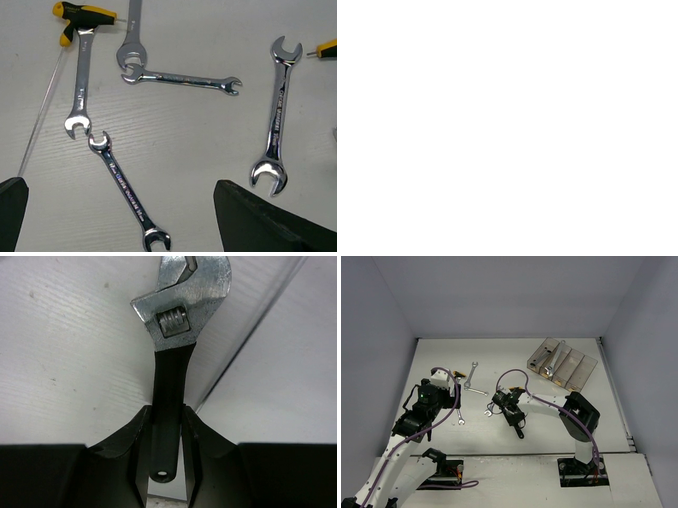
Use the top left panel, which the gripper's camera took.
What is the separation between the fingertips and the small silver wrench at (130, 197), in cm? Roughly is fine. Number only.
21
